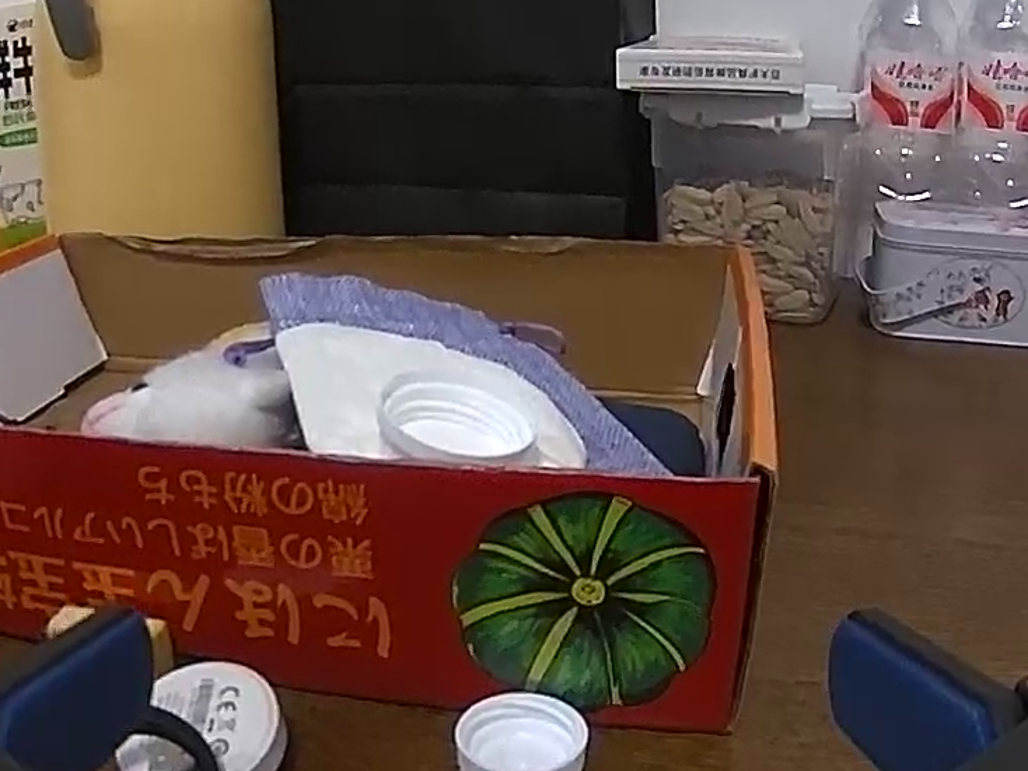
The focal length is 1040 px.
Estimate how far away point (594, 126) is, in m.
0.565
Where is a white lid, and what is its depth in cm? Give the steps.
Position in the image: (520, 746)
Edges: (457, 747), (586, 747)
Span in pixels = 586 − 457 = 129 px
Actual span ≈ 2.9 cm
Distance from the camera = focal length × actual span / span in pixels = 1040 × 2.9 / 129 = 23.4 cm
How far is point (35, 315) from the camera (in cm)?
45.1
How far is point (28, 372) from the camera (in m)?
0.439
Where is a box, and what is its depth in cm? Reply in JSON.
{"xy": [334, 575], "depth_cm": 23.9}
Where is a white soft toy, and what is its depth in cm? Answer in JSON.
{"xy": [224, 393], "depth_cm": 28.9}
